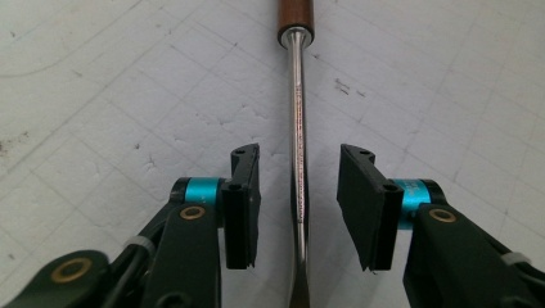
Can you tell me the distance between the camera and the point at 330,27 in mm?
147

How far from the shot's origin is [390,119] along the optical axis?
0.425ft

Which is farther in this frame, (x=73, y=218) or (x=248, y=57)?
(x=248, y=57)

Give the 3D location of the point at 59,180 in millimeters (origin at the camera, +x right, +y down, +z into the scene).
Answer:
(-83, 10, 108)

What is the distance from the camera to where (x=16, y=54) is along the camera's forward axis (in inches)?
4.97

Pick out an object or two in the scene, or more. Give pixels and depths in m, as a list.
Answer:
- wooden-handled utensil (296, 128): 0.104 m

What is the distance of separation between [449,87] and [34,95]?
193 mm

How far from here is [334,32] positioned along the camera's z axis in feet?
0.479

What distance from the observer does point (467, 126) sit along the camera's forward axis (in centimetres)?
13.2

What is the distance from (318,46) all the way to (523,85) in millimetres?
109

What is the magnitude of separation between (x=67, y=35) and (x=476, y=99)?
0.202 m

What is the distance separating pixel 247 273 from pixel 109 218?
56 millimetres

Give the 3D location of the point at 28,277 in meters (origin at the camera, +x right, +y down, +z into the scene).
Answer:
(-0.084, 0.043, 0.095)

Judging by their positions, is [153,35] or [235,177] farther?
[153,35]

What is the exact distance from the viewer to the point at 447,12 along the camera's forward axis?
0.159m

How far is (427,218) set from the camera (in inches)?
2.62

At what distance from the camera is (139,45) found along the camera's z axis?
0.437ft

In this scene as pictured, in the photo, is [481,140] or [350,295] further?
[481,140]
